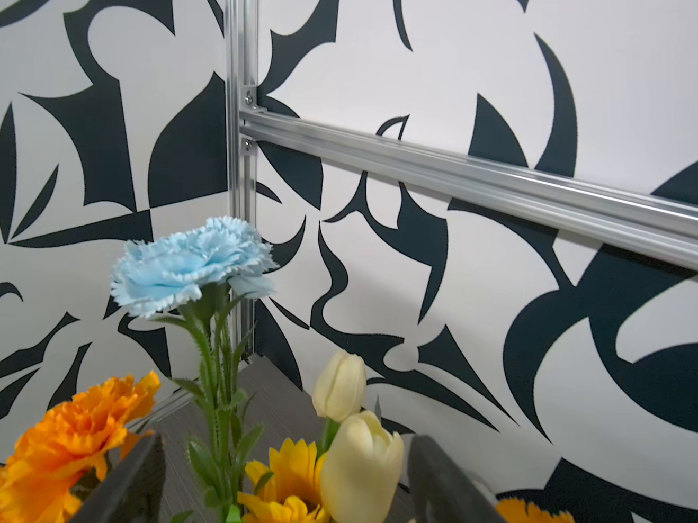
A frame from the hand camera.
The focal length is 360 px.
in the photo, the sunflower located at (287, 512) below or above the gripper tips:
Below.
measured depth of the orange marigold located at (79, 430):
142 millimeters.
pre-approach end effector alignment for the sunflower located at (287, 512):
8 millimeters to the left; 106 millimeters down.
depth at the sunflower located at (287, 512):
182 millimeters.
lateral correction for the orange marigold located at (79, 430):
Left.
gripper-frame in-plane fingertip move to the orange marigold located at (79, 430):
90 millimeters to the left; 36 millimeters down.
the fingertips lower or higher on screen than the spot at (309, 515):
Higher.
